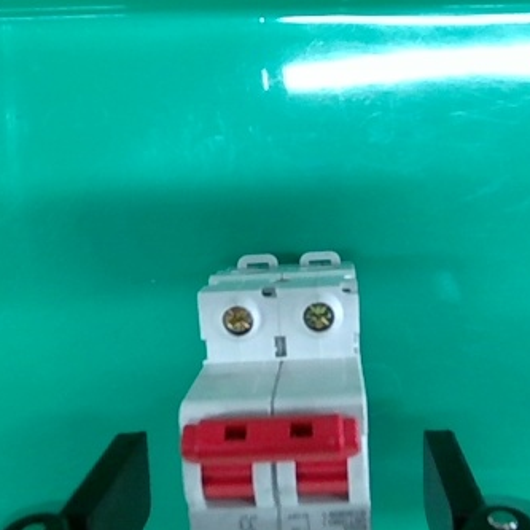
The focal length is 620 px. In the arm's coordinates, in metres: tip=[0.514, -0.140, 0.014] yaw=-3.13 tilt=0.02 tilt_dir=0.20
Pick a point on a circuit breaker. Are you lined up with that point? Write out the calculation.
Circuit breaker: pixel (274, 460)
Where the gripper would land: (284, 454)
Offset right in the picture ≈ 0.001 m
Offset up in the picture ≈ 0.021 m
Picture right, in the arm's axes = (cos(yaw), sin(yaw)) = (cos(-3.13), sin(-3.13)) = (-1.000, -0.012)
Picture up, in the arm's axes = (-sin(yaw), cos(yaw)) = (0.012, -1.000)
Move = offset right × picture right + offset up × picture up = 0.001 × (-1.000, -0.012) + 0.021 × (0.012, -1.000) = (-0.001, -0.021) m
Goal = tip + move = (0.514, -0.140) + (-0.001, -0.021) = (0.513, -0.161) m
Length of the move = √((-0.001)² + (-0.021)²) = 0.021 m
Lined up (within 0.02 m)? 0.021 ≥ 0.02, so no
